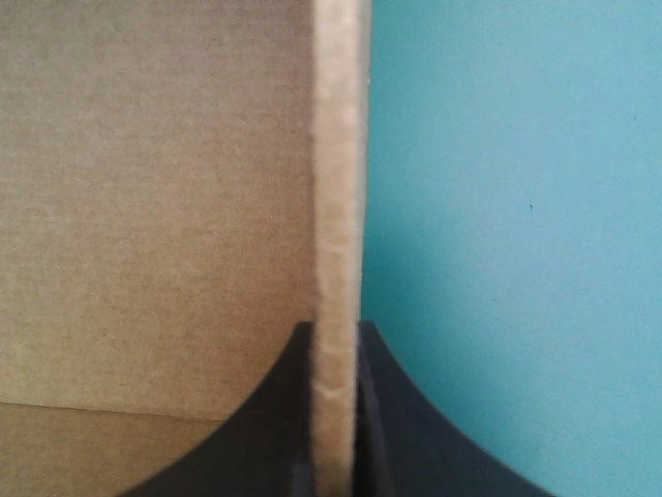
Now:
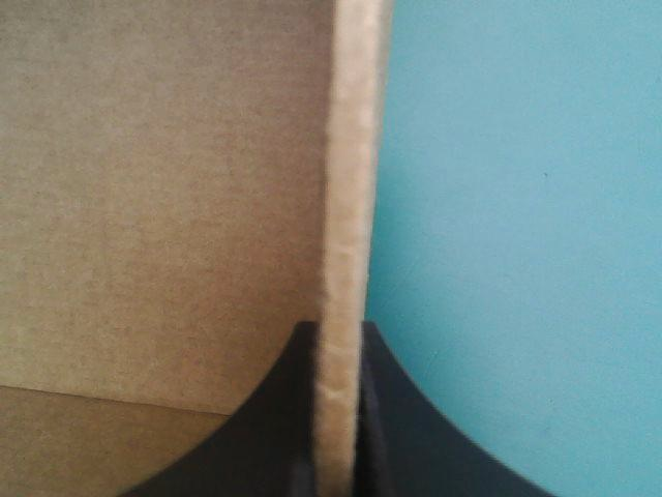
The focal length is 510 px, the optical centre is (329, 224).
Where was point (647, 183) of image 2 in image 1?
[628, 214]
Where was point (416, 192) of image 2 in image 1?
[413, 222]
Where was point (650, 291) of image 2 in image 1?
[633, 315]
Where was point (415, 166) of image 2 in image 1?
[413, 199]
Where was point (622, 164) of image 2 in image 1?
[603, 196]
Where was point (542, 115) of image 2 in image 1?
[528, 153]
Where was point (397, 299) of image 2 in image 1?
[396, 320]
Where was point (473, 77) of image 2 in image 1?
[465, 120]
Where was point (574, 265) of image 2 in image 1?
[560, 290]
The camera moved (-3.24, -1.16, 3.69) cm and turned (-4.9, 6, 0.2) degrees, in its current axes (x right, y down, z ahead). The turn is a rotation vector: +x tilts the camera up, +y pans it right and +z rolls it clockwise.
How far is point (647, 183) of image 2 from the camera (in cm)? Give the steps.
Match in image 1: (628, 214)
Lens distortion: small
Without the rotation = (628, 214) rotated by (4.9, -6, -0.2) degrees = (561, 171)
Parallax in x = 561 - 647 = -86 px
Pixels from centre = 561 - 329 = 232 px
Depth = (focal length * move right - pixels from centre * move ahead) / parallax = (510 * (-3.24) - 232 * 3.69) / (-86) = (-1652.4 - 856.08) / (-86) = -2508.48 / (-86) = 29.2 cm
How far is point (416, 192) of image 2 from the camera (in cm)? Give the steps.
Match in image 1: (413, 222)
Lens distortion: small
Without the rotation = (413, 222) rotated by (4.9, -6, -0.2) degrees = (359, 178)
Parallax in x = 359 - 416 = -57 px
Pixels from centre = 359 - 329 = 30 px
Depth = (focal length * move right - pixels from centre * move ahead) / parallax = (510 * (-3.24) - 30 * 3.69) / (-57) = (-1652.4 - 110.7) / (-57) = -1763.1 / (-57) = 30.9 cm
